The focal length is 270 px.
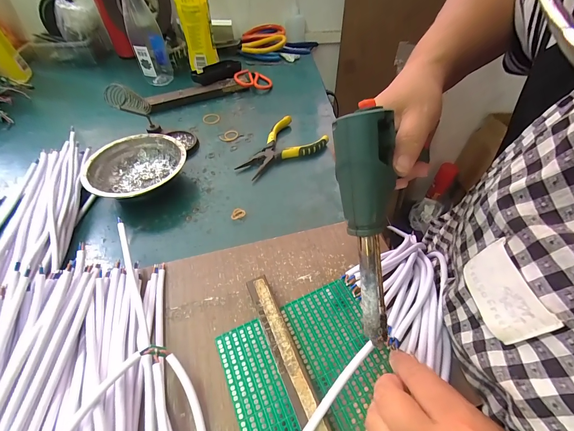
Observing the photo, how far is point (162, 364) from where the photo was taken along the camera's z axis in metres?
0.22

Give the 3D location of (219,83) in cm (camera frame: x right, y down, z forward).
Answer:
(-13.4, -26.2, 54.3)

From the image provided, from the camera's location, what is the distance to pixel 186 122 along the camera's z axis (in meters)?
0.50

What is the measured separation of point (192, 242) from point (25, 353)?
167mm

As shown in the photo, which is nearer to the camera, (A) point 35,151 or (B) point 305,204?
(B) point 305,204

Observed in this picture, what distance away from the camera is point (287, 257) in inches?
12.11

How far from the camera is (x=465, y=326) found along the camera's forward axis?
0.20 metres

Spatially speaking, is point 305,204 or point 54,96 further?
point 54,96

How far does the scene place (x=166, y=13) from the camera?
63.8 cm

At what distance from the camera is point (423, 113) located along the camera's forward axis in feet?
0.70

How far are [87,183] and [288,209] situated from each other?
0.25 meters

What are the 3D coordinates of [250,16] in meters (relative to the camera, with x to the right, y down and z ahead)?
(-0.080, -0.431, 0.594)

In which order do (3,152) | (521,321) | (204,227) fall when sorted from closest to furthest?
(521,321), (204,227), (3,152)

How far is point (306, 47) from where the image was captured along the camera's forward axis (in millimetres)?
648

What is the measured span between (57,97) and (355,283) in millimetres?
658

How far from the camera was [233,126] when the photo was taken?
1.579ft

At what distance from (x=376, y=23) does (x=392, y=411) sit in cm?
74.3

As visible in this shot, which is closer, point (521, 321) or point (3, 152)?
point (521, 321)

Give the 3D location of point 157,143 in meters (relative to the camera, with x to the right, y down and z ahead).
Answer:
(-0.194, -0.108, 0.410)

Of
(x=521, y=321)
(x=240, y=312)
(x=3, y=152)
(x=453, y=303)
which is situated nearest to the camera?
(x=521, y=321)

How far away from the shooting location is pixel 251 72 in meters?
0.58

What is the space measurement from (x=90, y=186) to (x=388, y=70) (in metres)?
0.74

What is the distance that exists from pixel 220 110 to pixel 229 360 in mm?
434
